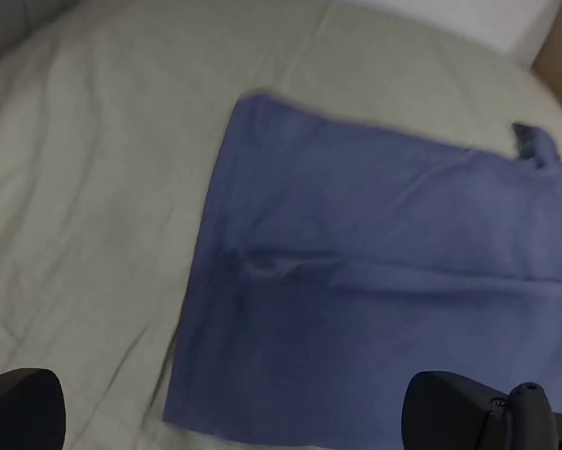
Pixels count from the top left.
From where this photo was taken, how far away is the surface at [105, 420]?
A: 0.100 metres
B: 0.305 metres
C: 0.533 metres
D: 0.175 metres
D
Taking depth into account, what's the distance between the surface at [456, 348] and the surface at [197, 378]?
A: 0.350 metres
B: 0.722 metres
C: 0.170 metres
C
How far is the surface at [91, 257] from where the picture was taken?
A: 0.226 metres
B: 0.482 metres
A
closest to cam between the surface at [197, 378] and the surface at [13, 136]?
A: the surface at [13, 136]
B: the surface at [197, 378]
B
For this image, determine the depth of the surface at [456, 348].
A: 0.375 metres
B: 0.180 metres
B
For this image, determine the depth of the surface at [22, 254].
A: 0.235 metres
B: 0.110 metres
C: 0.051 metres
A
